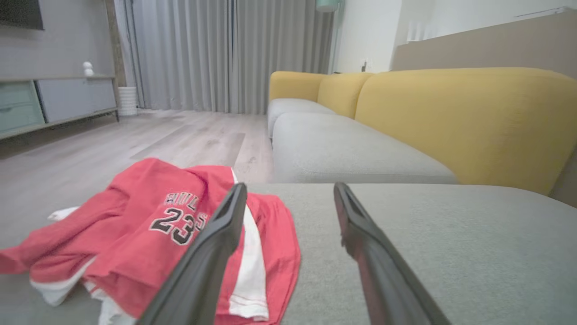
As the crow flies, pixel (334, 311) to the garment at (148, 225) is 18 cm.
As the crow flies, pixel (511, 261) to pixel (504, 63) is 106 cm.
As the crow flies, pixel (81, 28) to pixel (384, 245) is 344 cm.
